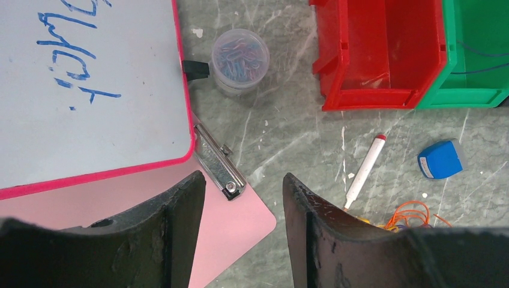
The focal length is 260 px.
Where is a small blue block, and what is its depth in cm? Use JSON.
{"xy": [440, 159], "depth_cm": 33.3}
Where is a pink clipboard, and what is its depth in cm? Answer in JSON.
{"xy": [237, 220], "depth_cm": 30.6}
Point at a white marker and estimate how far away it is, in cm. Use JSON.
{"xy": [368, 162], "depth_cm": 32.9}
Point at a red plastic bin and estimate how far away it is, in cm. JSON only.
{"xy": [379, 65], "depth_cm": 34.5}
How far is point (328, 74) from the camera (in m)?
0.294
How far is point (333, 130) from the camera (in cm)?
33.2
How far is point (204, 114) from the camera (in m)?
0.307
